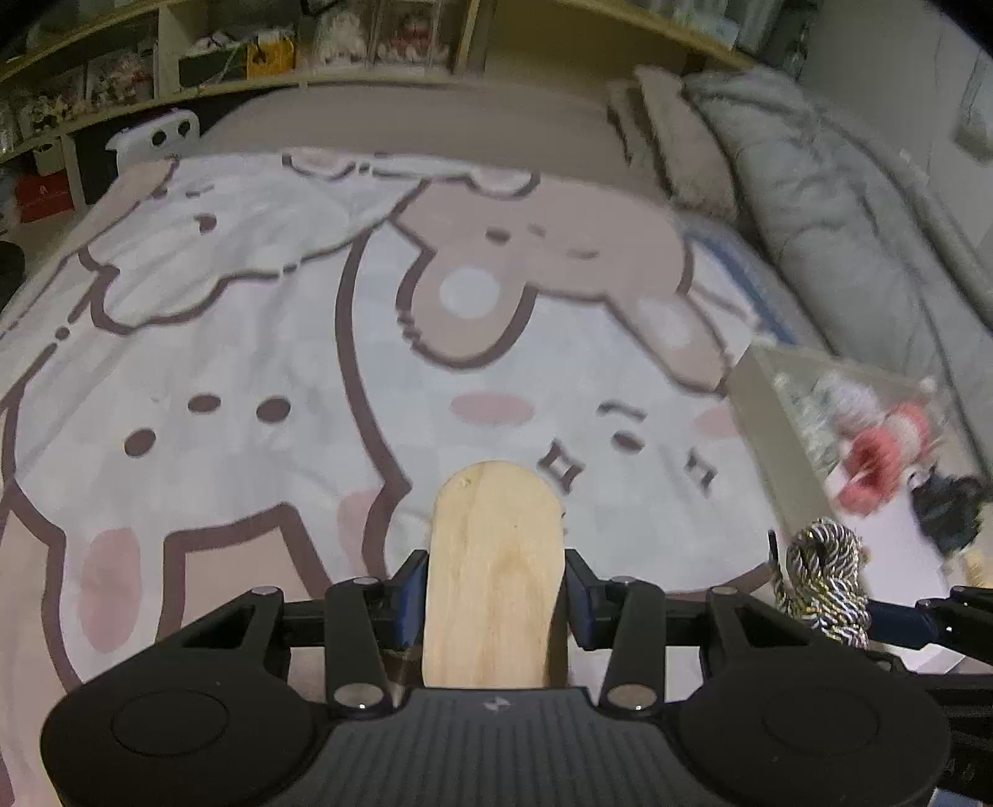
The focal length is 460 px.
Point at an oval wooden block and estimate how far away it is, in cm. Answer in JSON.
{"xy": [494, 631], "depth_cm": 11.7}
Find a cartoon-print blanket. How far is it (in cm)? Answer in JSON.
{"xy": [249, 379], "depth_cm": 24.2}
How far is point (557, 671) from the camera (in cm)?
11.2
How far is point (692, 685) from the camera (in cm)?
18.8
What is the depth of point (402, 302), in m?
0.309
